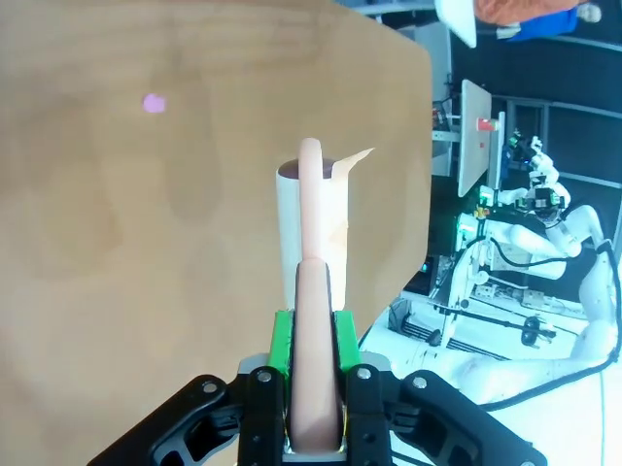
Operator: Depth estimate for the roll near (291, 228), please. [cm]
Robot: 19.2 centimeters.
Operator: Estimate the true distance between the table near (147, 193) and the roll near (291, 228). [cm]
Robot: 14.0 centimeters.
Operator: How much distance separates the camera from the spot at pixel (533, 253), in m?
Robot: 1.587 meters.
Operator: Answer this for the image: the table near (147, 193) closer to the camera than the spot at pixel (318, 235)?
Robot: No.
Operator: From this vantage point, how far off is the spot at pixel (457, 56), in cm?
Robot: 378.5 centimeters.
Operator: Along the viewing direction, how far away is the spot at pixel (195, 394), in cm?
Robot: 9.5 centimeters.
